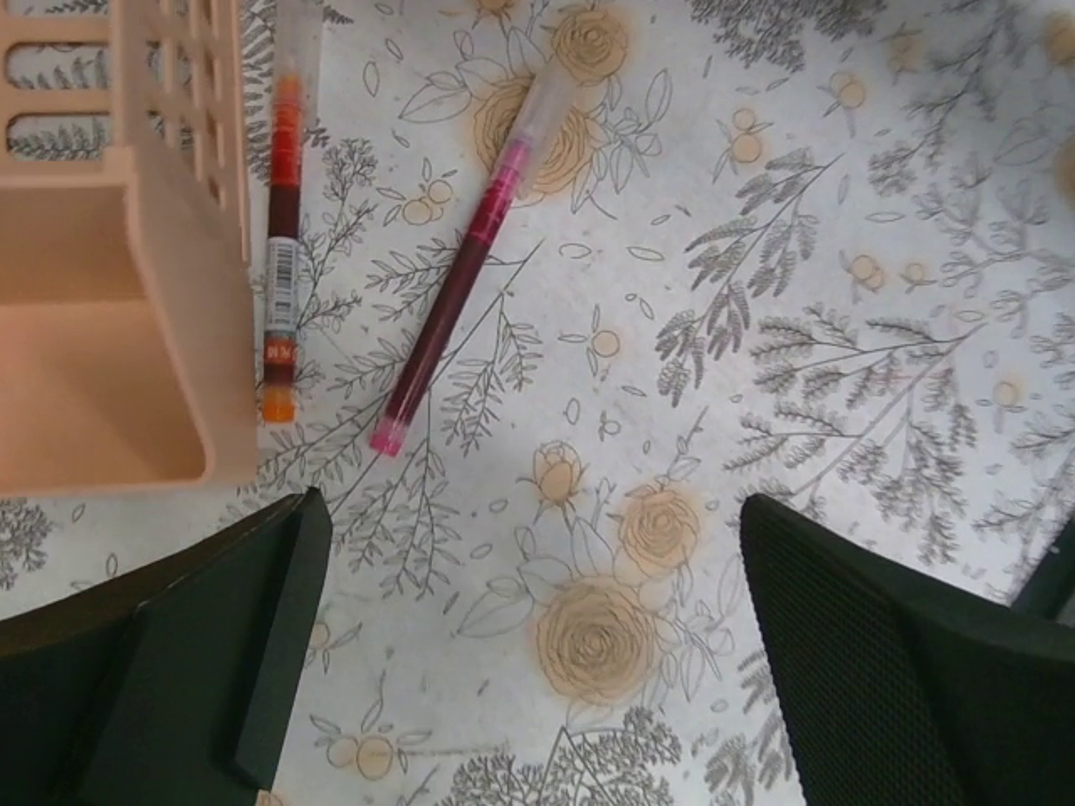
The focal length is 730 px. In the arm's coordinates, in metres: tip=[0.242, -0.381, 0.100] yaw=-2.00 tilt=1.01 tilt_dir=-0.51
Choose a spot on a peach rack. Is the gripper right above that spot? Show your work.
Peach rack: pixel (212, 319)
Where the gripper would land: (501, 502)
Offset right in the picture ≈ -0.080 m
Offset up in the picture ≈ 0.048 m
Picture right, in the arm's axes = (cos(yaw), sin(yaw)) = (cos(-2.00), sin(-2.00)) = (-0.416, -0.909)
Picture up, in the arm's axes = (-sin(yaw), cos(yaw)) = (0.909, -0.416)
Move = offset right × picture right + offset up × picture up = -0.080 × (-0.416, -0.909) + 0.048 × (0.909, -0.416) = (0.077, 0.053) m
New position = tip + move = (0.242, -0.381) + (0.077, 0.053) = (0.319, -0.328) m
Length of the move = √(0.077² + 0.053²) = 0.093 m
Lined up (within 0.02 m)? 0.093 ≥ 0.02, so no
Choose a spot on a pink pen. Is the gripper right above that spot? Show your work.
Pink pen: pixel (472, 269)
Where the gripper would land: (501, 502)
Offset right in the picture ≈ -0.011 m
Offset up in the picture ≈ 0.074 m
Picture right, in the arm's axes = (cos(yaw), sin(yaw)) = (cos(-2.00), sin(-2.00)) = (-0.416, -0.909)
Picture up, in the arm's axes = (-sin(yaw), cos(yaw)) = (0.909, -0.416)
Move = offset right × picture right + offset up × picture up = -0.011 × (-0.416, -0.909) + 0.074 × (0.909, -0.416) = (0.072, -0.021) m
New position = tip + move = (0.242, -0.381) + (0.072, -0.021) = (0.314, -0.402) m
Length of the move = √(0.072² + (-0.021)²) = 0.075 m
Lined up (within 0.02 m)? 0.075 ≥ 0.02, so no
